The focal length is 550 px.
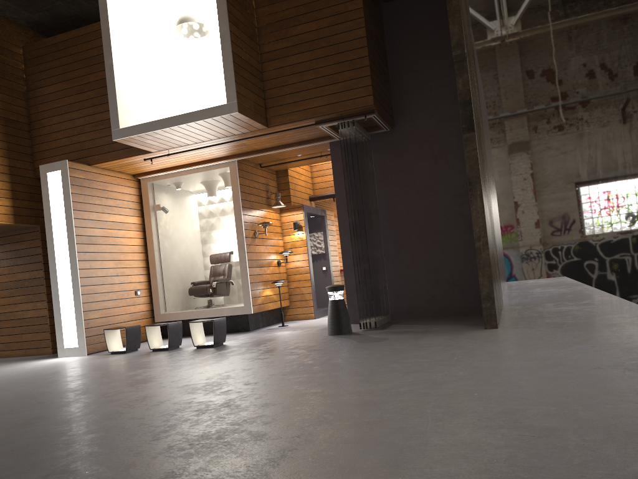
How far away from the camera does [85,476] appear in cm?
262

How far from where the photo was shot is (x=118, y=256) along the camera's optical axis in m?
9.55

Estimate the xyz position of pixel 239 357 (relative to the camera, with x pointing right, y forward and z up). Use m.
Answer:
(-0.92, 6.42, -1.05)

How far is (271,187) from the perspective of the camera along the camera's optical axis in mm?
10948

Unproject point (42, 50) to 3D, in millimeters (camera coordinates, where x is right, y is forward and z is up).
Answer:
(-4710, 9405, 3693)

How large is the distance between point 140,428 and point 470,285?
615cm

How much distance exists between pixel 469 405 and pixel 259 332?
21.7ft

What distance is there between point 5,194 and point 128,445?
24.2 feet

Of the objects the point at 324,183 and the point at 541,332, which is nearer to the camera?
the point at 541,332

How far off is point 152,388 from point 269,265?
569 cm

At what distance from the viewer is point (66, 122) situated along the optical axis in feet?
30.4

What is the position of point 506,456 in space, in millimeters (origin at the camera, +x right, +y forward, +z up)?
(772, 2276, -782)

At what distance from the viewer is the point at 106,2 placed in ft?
25.6

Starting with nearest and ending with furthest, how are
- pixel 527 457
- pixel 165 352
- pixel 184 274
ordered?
pixel 527 457 → pixel 165 352 → pixel 184 274

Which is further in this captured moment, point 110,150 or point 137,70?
point 110,150

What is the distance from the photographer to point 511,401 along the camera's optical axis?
3142mm

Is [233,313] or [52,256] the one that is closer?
[52,256]

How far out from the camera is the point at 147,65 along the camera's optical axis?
8560mm

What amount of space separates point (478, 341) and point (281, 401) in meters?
2.62

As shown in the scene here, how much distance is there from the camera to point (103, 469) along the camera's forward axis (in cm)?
269

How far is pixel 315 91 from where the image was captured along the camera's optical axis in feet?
25.5

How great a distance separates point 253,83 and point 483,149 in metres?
3.71

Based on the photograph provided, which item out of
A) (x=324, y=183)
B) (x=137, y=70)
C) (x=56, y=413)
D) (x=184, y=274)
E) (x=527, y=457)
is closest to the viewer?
(x=527, y=457)
